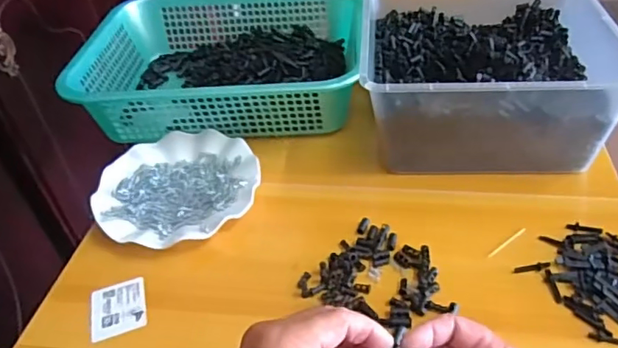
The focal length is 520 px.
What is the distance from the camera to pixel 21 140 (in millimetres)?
905

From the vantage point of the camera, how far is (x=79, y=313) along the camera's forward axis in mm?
528

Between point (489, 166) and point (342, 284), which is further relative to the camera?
point (489, 166)

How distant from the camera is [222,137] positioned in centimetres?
68.1

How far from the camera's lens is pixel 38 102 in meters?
0.90

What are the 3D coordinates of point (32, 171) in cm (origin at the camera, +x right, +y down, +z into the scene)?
(-46.7, -0.7, 93.6)

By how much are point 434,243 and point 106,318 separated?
0.34 m

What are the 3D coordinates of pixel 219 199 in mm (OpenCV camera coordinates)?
(-99, 28, 608)

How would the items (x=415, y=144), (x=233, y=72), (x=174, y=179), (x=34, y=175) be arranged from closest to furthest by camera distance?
1. (x=415, y=144)
2. (x=174, y=179)
3. (x=233, y=72)
4. (x=34, y=175)

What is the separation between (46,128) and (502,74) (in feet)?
2.46

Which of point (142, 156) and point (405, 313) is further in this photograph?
point (142, 156)

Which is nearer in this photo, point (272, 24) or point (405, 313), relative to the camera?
point (405, 313)

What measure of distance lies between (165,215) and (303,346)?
1.061 feet

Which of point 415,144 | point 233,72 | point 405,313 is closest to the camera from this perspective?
point 405,313

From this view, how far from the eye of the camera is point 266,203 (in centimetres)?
63.5

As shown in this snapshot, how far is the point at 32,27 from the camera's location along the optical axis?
88.7cm

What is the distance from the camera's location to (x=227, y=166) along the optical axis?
2.131ft

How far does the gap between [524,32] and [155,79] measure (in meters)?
0.56

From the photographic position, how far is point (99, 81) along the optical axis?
73.9 cm

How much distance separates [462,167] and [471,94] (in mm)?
103

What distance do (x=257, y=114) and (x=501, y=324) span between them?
0.37 m

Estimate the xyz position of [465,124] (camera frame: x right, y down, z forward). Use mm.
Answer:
(172, -53, 556)

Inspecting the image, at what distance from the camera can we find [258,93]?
64.2cm
